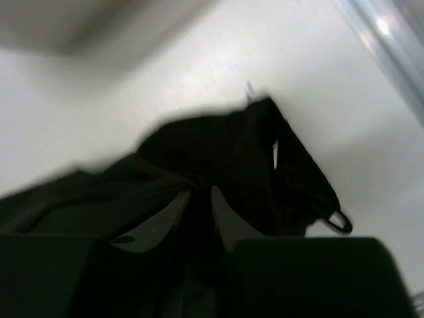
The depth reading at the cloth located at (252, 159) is 9.4 in.
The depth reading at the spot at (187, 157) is 10.0 in.
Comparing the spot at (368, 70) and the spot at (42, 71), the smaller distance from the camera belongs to the spot at (368, 70).
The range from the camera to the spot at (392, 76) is 9.3 in.
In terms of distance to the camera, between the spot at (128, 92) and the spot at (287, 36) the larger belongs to the spot at (128, 92).
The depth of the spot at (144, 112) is 11.9 in.
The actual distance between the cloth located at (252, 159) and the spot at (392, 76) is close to 5.9 in.
